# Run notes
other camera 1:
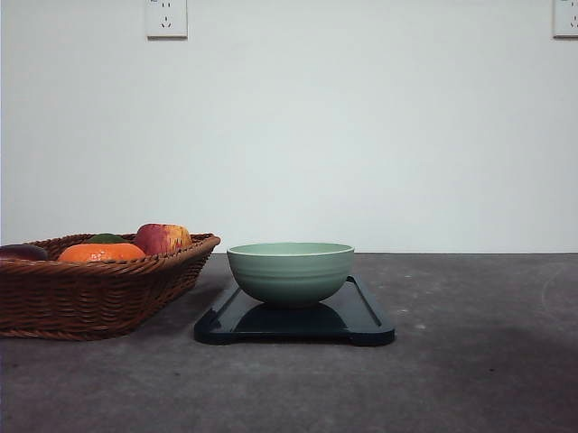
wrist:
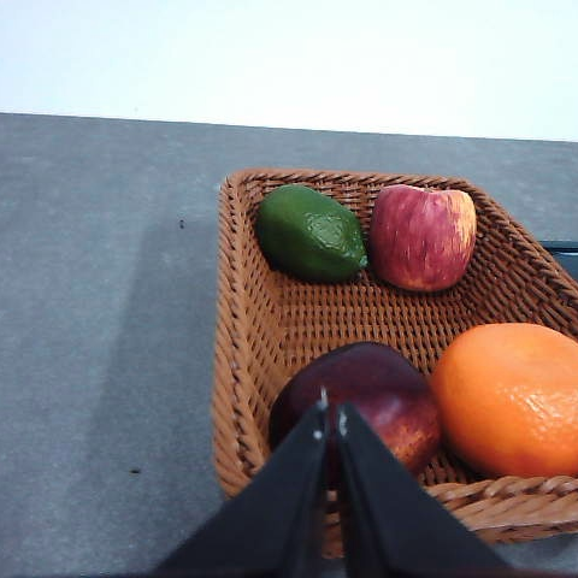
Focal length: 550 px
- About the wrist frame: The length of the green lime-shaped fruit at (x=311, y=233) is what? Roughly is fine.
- 82 mm.
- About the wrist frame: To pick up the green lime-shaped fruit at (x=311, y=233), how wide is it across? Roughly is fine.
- 58 mm.
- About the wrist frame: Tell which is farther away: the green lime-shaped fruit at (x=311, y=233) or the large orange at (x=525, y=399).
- The green lime-shaped fruit.
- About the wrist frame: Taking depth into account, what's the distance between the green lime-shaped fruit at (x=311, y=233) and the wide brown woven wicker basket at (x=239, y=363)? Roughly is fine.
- 148 mm.
